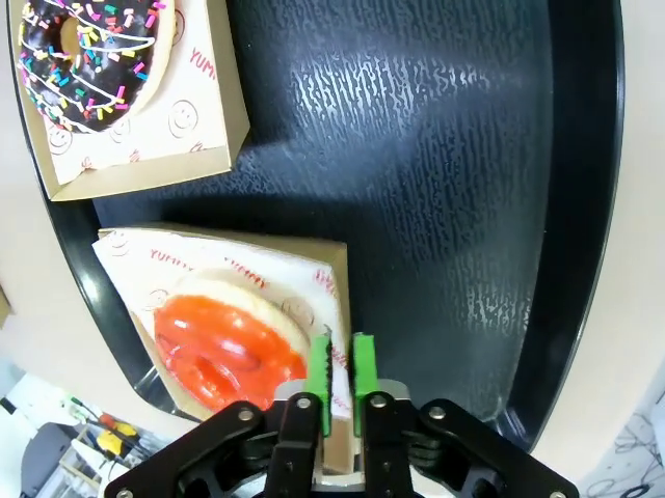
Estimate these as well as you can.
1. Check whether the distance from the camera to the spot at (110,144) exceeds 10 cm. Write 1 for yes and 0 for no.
1
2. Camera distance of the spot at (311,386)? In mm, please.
~115 mm
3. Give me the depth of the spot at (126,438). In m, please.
~0.724 m
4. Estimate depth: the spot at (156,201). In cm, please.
~18.5 cm
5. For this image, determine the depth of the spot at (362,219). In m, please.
~0.161 m
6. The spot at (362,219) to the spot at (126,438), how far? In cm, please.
~88.1 cm
